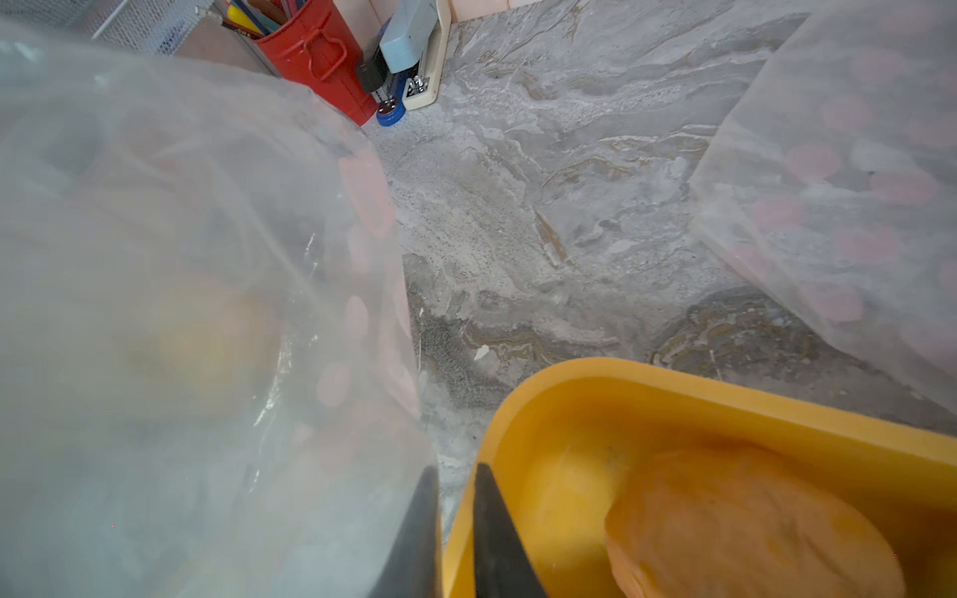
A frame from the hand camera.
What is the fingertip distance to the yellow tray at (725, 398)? approximately 10 cm
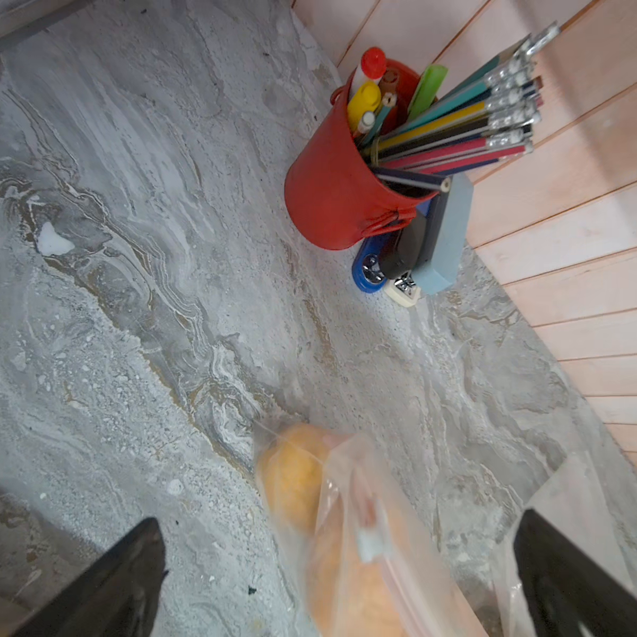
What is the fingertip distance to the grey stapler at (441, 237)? approximately 28 cm
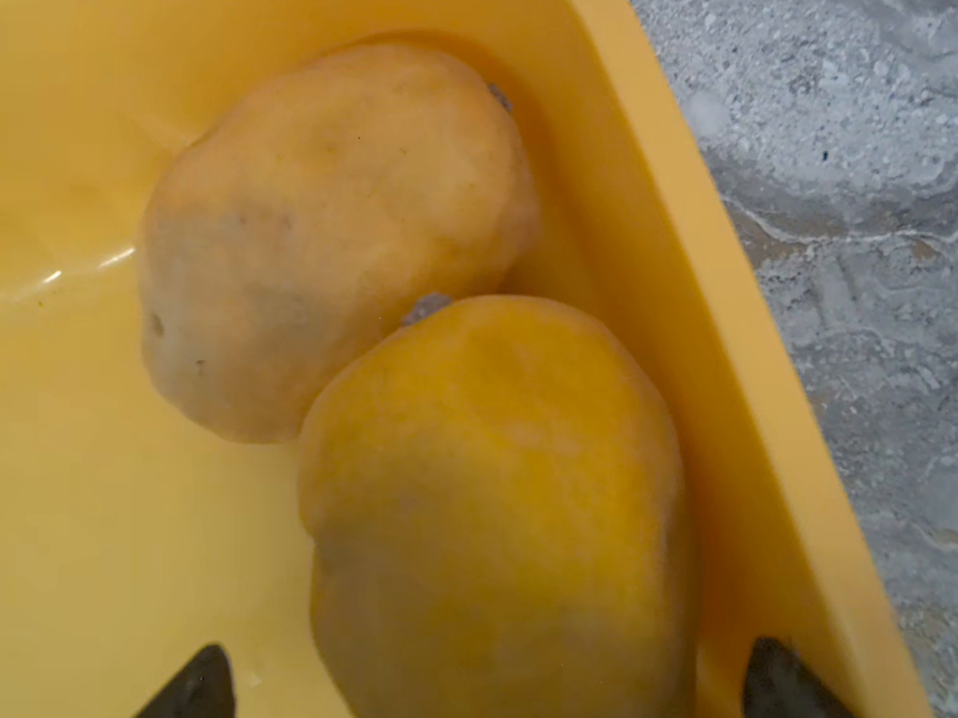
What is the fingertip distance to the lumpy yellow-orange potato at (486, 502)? approximately 3 cm
